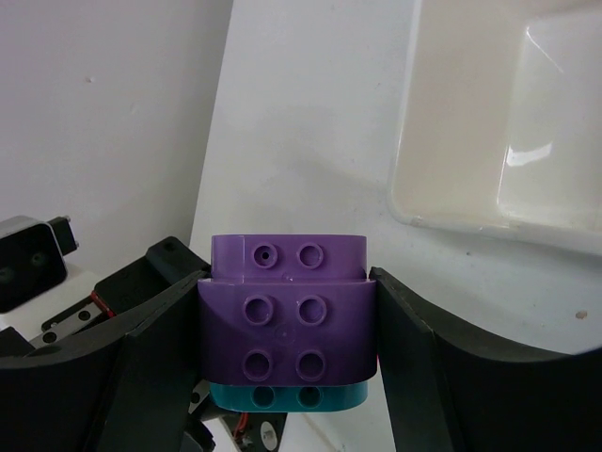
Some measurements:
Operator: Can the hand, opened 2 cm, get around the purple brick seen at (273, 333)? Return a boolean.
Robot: false
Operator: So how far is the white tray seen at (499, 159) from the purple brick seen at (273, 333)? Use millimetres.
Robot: 193 mm
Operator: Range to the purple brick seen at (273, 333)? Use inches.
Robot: 4.4 in
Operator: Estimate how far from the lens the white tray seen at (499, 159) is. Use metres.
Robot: 0.231 m
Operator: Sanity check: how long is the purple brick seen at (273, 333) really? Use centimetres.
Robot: 5.5 cm
